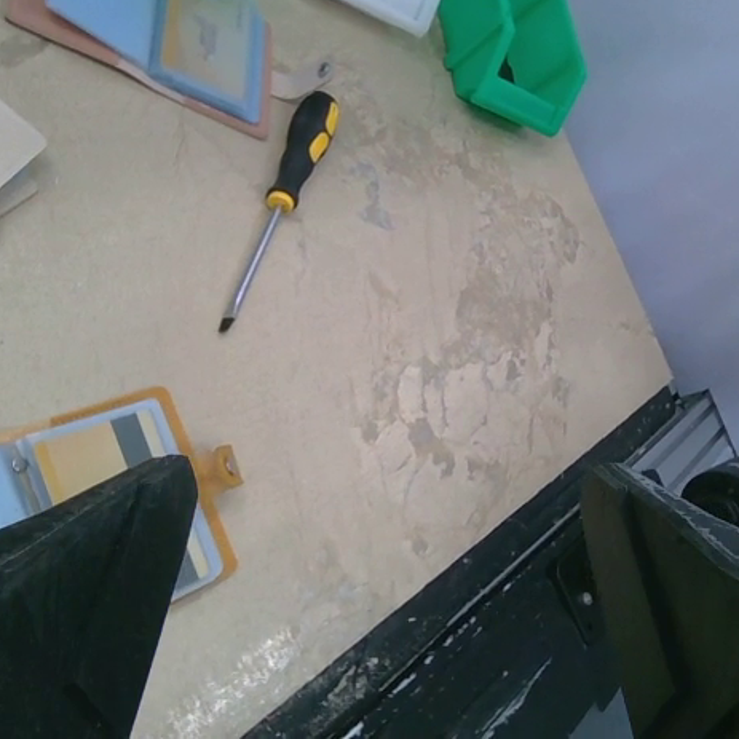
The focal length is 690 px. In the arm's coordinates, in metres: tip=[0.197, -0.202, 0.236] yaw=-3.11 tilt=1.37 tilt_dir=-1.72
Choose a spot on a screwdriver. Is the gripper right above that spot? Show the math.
Screwdriver: at (310, 133)
Going straight down, the gripper lands at: (67, 589)
Gap right in the picture ≈ 0.079 m
Gap up in the picture ≈ 0.296 m
Picture right, in the arm's axes = (cos(yaw), sin(yaw)) = (cos(-3.11), sin(-3.11)) = (-1.000, -0.032)
Picture up, in the arm's axes = (-sin(yaw), cos(yaw)) = (0.032, -1.000)
Move = gap right * picture right + gap up * picture up = 0.079 * (-1.000, -0.032) + 0.296 * (0.032, -1.000) = (-0.070, -0.299) m
Goal = tip + move = (0.197, -0.202) + (-0.070, -0.299) = (0.127, -0.501) m
Length of the move = sqrt((-0.070)^2 + (-0.299)^2) = 0.307 m
Lined up (within 0.02 m)? 0.307 >= 0.02, so no
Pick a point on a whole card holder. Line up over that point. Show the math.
Whole card holder: at (66, 468)
Going straight down, the gripper lands at: (67, 589)
Gap right in the picture ≈ -0.016 m
Gap up in the picture ≈ 0.049 m
Picture right, in the arm's axes = (cos(yaw), sin(yaw)) = (cos(-3.11), sin(-3.11)) = (-1.000, -0.032)
Picture up, in the arm's axes = (-sin(yaw), cos(yaw)) = (0.032, -1.000)
Move = gap right * picture right + gap up * picture up = -0.016 * (-1.000, -0.032) + 0.049 * (0.032, -1.000) = (0.018, -0.048) m
Goal = tip + move = (0.197, -0.202) + (0.018, -0.048) = (0.215, -0.250) m
Length of the move = sqrt(0.018^2 + (-0.048)^2) = 0.051 m
Lined up to begin with (within 0.02 m)? 0.051 >= 0.02, so no
